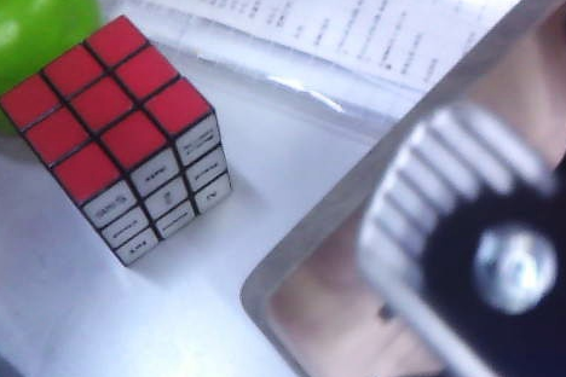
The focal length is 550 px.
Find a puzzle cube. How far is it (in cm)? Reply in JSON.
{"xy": [120, 128], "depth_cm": 18.7}
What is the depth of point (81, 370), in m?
0.220
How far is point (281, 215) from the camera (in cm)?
23.2
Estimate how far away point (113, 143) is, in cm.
18.6
